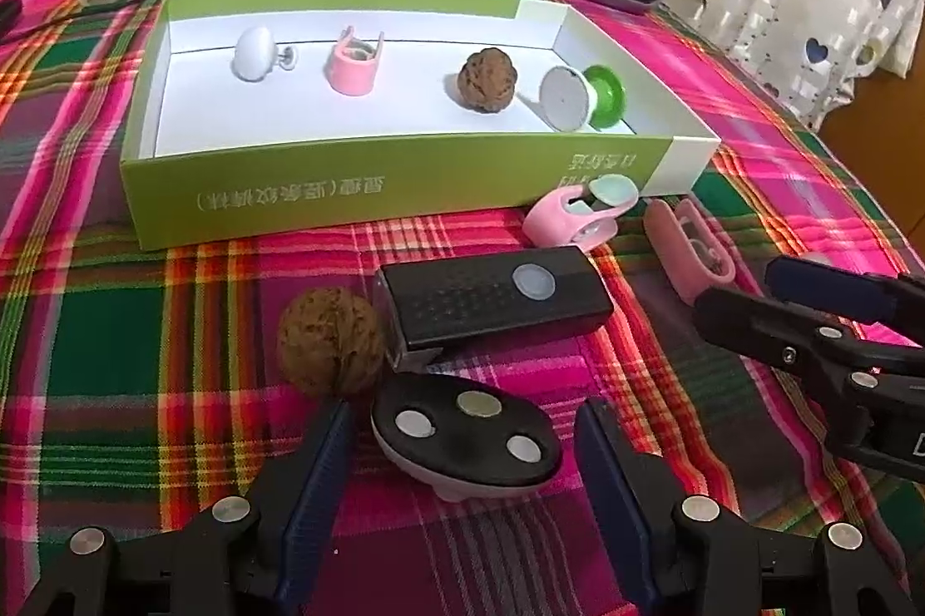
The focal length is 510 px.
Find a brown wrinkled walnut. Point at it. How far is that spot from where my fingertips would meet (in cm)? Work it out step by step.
Where the fingertips would meet: at (462, 412), depth ≈ 13.1 cm
Brown wrinkled walnut: at (332, 345), depth ≈ 12.0 cm
Forward = object depth - fingertip depth = 12.0 - 13.1 = -1.1 cm
Right of the fingertips ≈ -3.1 cm
Down from the fingertips ≈ -1.9 cm
Distance = sqrt(forward^2 + right^2 + down^2) = sqrt((-1.1)^2 + (-3.1)^2 + (-1.9)^2) = 3.8 cm
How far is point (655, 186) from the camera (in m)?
0.220
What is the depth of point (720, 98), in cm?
35.7
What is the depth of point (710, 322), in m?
0.148
